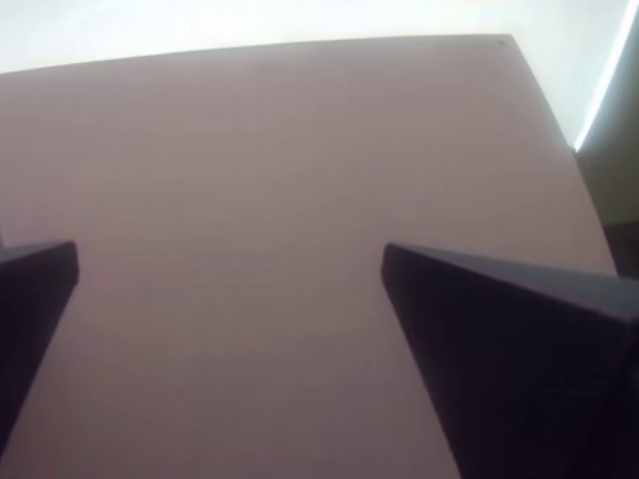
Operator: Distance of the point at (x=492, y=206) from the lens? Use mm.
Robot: 426 mm
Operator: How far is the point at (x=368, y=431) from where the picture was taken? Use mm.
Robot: 333 mm
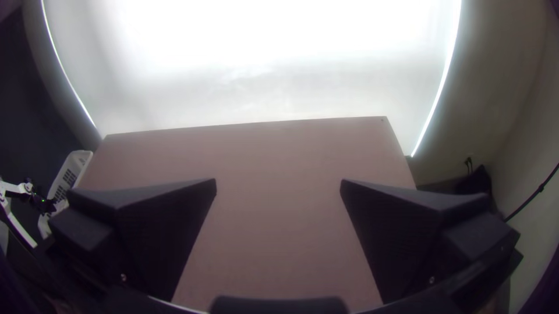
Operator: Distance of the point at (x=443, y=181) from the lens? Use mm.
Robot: 1040 mm
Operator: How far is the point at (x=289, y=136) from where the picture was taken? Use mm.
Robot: 558 mm
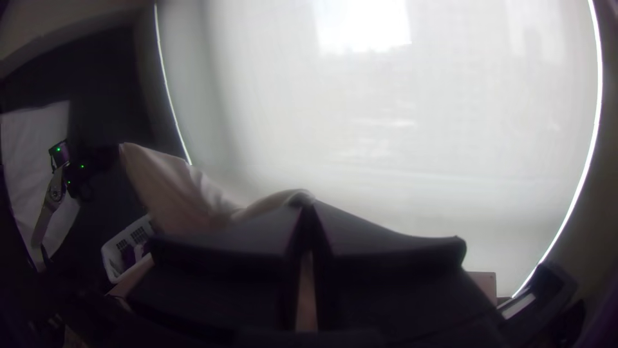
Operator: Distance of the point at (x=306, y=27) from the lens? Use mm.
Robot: 569 mm
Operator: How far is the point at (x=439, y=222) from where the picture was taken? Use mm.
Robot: 591 mm
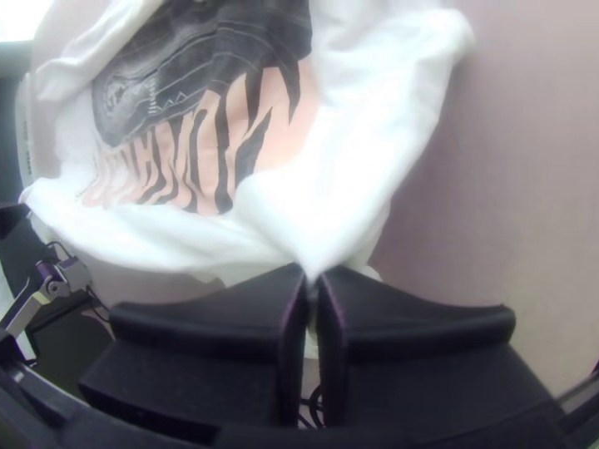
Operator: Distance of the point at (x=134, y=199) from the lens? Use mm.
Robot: 299 mm
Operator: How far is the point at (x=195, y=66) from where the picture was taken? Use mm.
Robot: 215 mm
